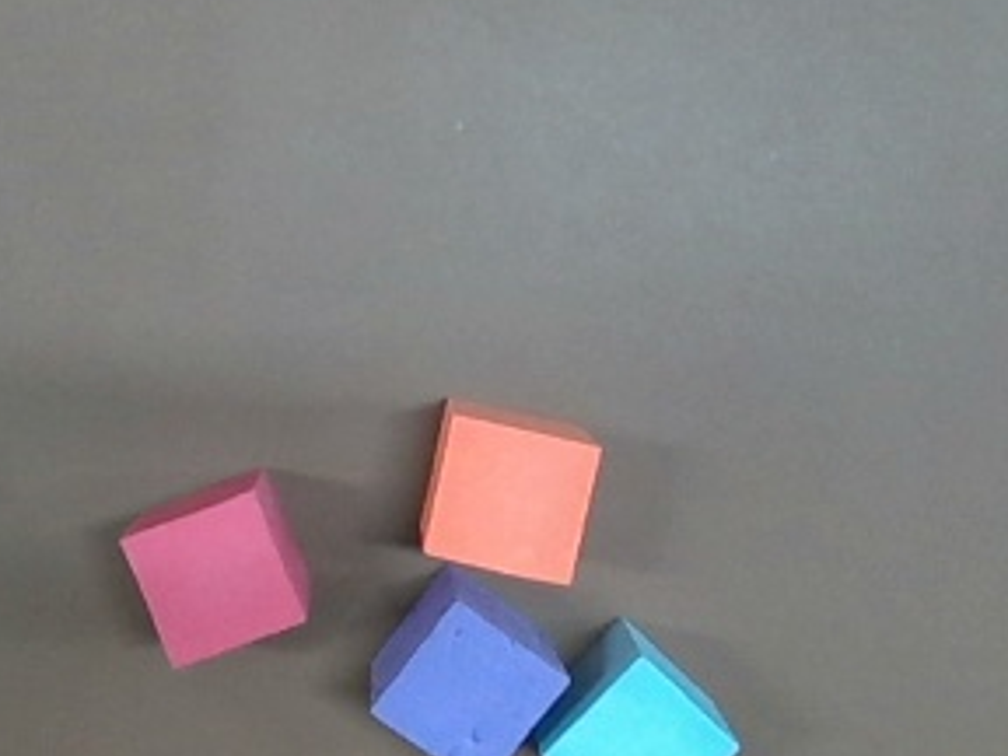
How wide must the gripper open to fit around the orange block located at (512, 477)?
6.4 cm
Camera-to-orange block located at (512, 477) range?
54.7 cm
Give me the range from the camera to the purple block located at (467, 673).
55.4 cm
